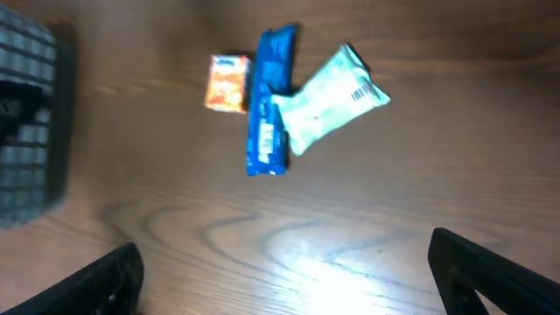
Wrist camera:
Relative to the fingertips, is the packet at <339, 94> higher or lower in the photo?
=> higher
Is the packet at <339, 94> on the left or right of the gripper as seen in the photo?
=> right
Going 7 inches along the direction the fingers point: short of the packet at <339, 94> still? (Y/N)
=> Y
